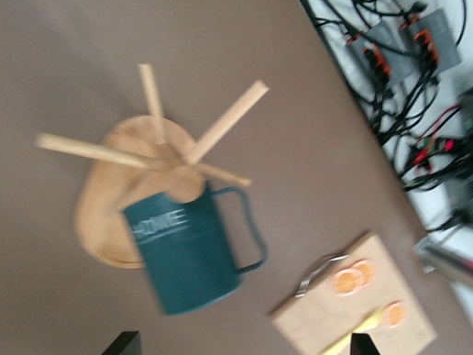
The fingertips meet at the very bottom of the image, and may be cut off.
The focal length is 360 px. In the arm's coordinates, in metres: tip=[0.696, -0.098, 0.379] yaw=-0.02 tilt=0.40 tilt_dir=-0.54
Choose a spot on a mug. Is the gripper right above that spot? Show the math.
Mug: at (187, 257)
Going straight down, the gripper lands at: (197, 256)
Error right in the picture: about -0.008 m
Error up in the picture: about 0.000 m
Picture right, in the arm's axes = (cos(yaw), sin(yaw)) = (cos(-0.02), sin(-0.02)) = (1.000, -0.020)
Picture up, in the arm's axes = (-sin(yaw), cos(yaw)) = (0.020, 1.000)
Move = error right * picture right + error up * picture up = -0.008 * (1.000, -0.020) + 0.000 * (0.020, 1.000) = (-0.008, 0.000) m
Target = tip + move = (0.696, -0.098) + (-0.008, 0.000) = (0.688, -0.098) m
Distance to move = sqrt((-0.008)^2 + 0.000^2) = 0.008 m
Lined up (within 0.02 m)? 0.008 < 0.02, so yes
